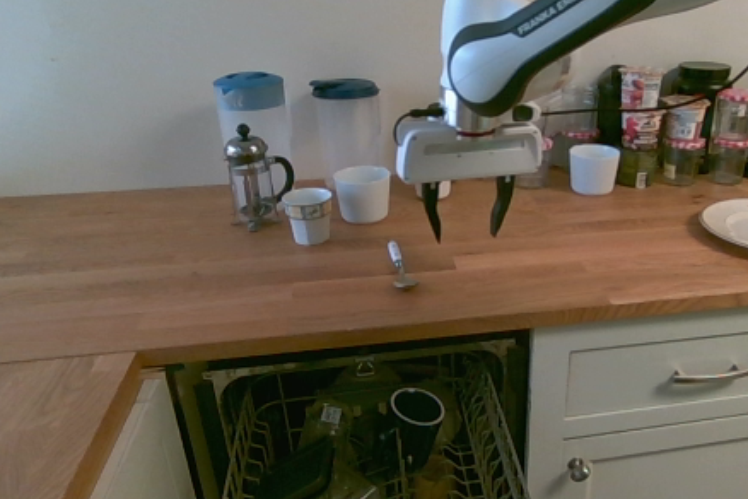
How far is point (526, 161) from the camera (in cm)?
94.4
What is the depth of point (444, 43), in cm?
84.2
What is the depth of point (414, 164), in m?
0.895
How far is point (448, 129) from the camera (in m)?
0.886
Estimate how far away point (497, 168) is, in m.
0.935
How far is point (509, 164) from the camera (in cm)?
93.9
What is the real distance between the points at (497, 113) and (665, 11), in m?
0.197
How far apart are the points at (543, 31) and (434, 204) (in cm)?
33.0
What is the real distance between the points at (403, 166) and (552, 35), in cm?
29.5
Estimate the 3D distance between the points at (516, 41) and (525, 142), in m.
0.252
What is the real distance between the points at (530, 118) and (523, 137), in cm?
3.6
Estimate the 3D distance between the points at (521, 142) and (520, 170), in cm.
3.9
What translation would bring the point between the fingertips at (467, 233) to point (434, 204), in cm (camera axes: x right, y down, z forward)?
-4.4, -3.8, -5.3
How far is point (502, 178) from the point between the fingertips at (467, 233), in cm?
9.8
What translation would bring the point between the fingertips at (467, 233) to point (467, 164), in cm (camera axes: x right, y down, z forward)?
0.0, -8.9, -7.5
